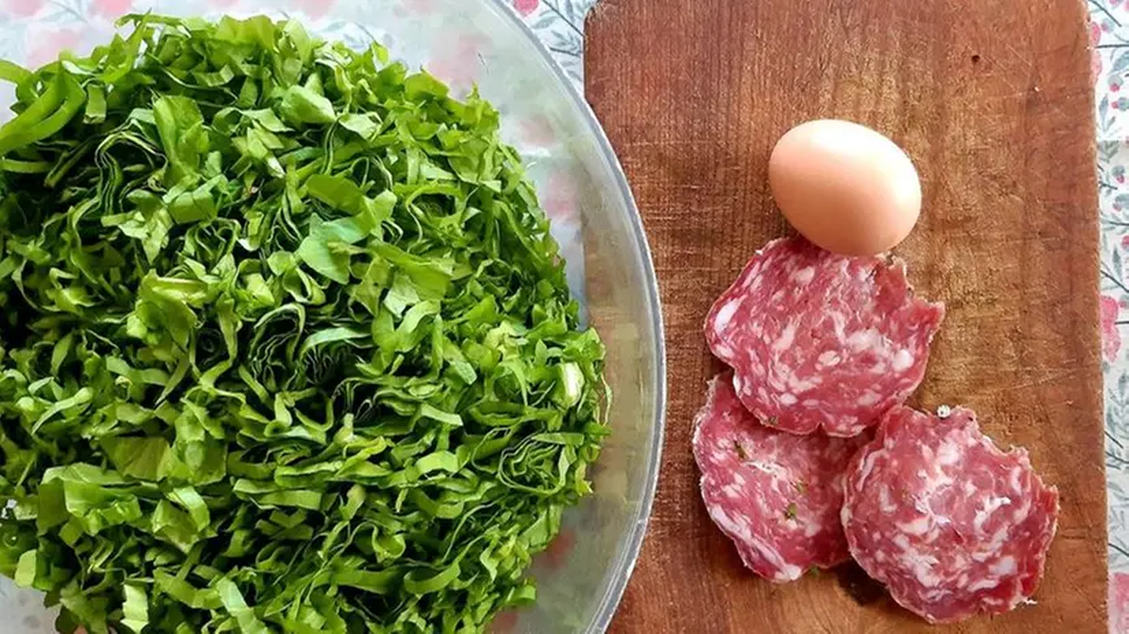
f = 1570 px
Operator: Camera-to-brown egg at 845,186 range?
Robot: 545 mm
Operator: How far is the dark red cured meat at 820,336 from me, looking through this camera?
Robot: 583 mm
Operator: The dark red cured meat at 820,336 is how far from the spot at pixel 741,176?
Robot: 66 mm
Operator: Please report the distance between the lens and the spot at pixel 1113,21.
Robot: 628 mm
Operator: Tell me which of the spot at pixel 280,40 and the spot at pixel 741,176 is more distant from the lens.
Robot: The spot at pixel 741,176
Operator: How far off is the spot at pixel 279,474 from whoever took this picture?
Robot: 450 mm
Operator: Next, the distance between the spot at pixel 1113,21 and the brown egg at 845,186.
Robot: 164 mm
